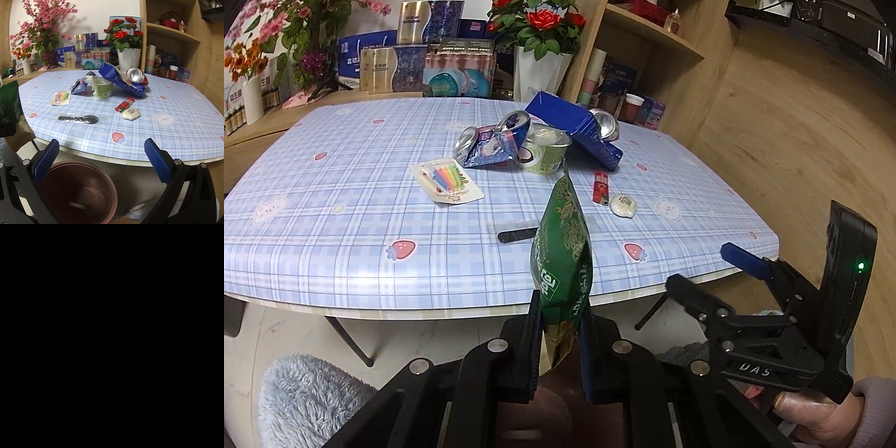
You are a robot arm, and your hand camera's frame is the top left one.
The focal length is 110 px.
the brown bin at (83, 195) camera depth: 39.6 centimeters
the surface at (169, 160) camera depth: 7.1 centimeters
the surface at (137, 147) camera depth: 20.2 centimeters
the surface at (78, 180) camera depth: 39.8 centimeters
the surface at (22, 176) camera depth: 4.2 centimeters
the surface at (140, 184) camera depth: 54.0 centimeters
